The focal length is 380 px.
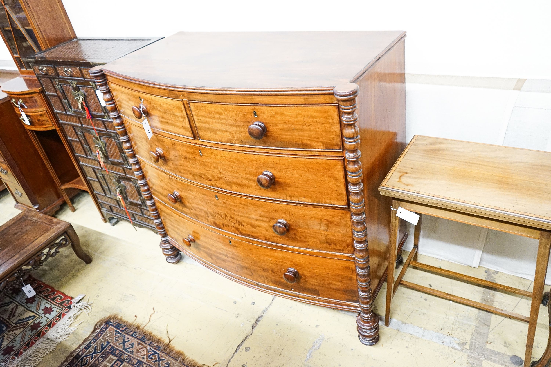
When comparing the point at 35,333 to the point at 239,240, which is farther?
the point at 35,333

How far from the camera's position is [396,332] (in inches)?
71.4

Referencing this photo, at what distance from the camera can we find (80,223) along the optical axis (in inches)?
120

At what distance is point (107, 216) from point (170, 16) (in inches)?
63.7

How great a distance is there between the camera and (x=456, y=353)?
167 cm

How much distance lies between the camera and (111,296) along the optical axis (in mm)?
2326

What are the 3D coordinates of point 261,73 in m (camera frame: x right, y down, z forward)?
(-0.05, -0.41, 1.42)

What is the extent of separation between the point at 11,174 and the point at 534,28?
3459 millimetres

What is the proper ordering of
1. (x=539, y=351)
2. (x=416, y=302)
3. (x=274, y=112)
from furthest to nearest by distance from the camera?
(x=416, y=302), (x=539, y=351), (x=274, y=112)

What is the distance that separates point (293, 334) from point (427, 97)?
4.35 ft

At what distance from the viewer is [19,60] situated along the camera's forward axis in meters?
2.90

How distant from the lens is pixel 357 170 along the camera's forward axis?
1.31 m

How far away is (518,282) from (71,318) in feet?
8.06

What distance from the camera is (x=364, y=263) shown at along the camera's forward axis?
154cm

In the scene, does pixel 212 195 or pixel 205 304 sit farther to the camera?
pixel 205 304

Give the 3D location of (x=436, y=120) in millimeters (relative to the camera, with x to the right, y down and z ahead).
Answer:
(773, -304, 1821)

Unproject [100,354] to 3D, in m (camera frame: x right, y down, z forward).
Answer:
(-0.91, 0.89, 1.99)

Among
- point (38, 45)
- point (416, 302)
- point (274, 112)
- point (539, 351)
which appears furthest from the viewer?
point (38, 45)

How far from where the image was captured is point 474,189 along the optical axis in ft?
4.44

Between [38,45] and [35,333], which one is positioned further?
[38,45]

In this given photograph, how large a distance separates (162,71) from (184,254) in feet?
4.03

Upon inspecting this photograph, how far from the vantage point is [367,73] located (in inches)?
52.2

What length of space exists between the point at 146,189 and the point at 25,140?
4.74 feet
